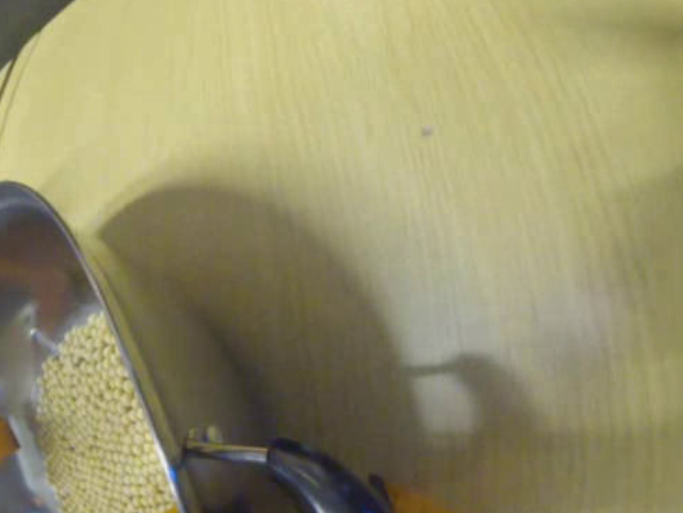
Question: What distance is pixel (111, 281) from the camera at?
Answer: 10.8 centimetres

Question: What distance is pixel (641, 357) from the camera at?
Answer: 11.9 centimetres

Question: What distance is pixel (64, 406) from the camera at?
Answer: 21.2 centimetres

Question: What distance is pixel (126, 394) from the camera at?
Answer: 19.2 centimetres

